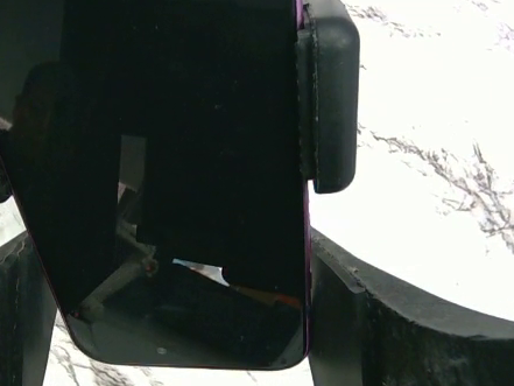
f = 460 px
Query: How far are the tips of the gripper jaws from the small clamp block at [329, 35]? Round it. Tell me briefly.
Result: About 9 cm straight-line.
Query: Tell me how far into the scene the phone at [122, 26] sits, measured from the camera. Round it. Answer in a sentence.
Result: It's roughly 9 cm from the lens.
